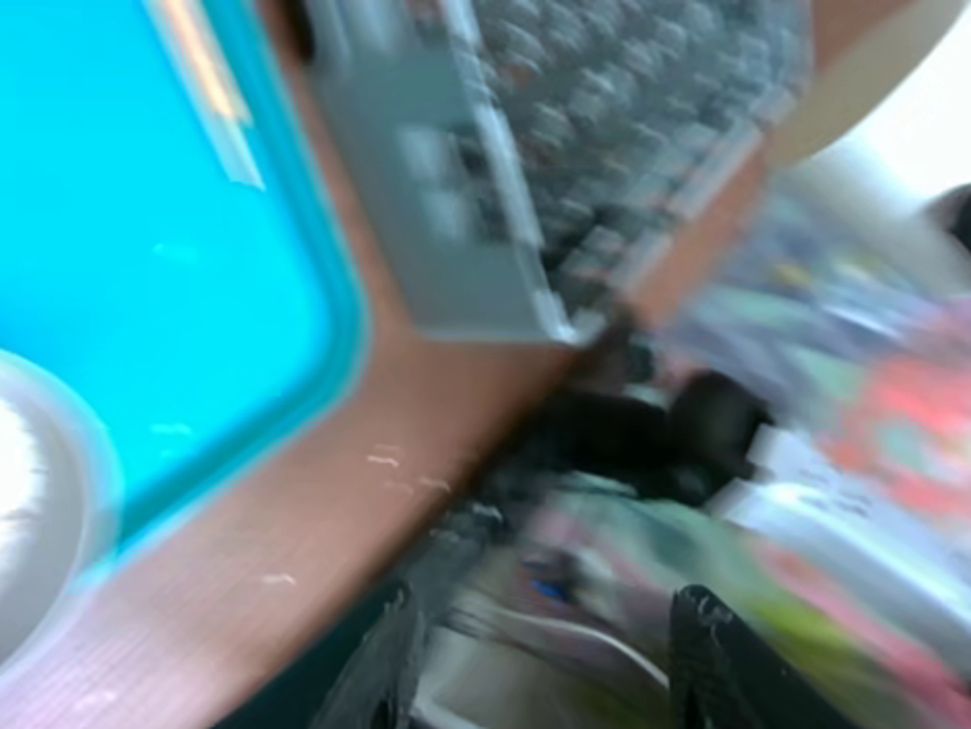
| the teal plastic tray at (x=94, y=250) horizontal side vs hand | left |
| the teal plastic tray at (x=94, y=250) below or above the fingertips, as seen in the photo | above |
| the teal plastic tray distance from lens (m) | 0.26 |
